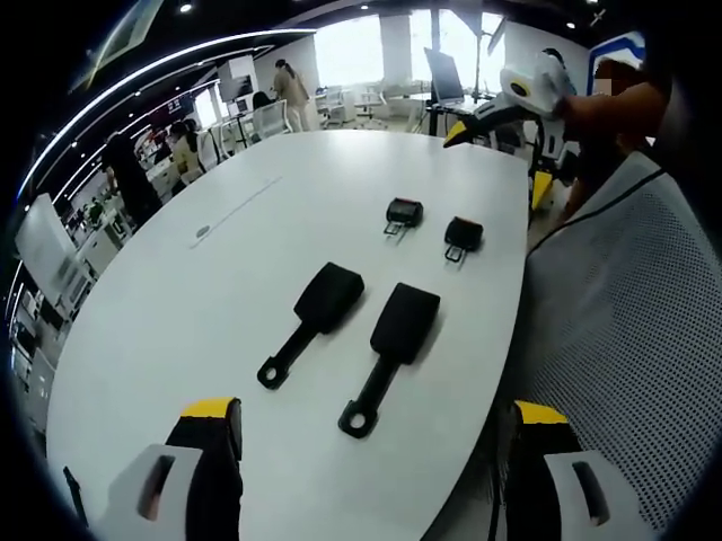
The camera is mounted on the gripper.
[request] Please tell me the depth of point column 492, row 239 as seen from the camera. Tell me briefly.
[reply] Roughly 31.5 centimetres from the viewpoint.
[request] Please tell me the depth of point column 261, row 296 as seen from the camera. Tell me briefly.
[reply] Roughly 27.7 centimetres from the viewpoint.
[request] Please tell me the depth of point column 208, row 139 as seen from the camera. Tell me briefly.
[reply] Roughly 128.2 centimetres from the viewpoint.
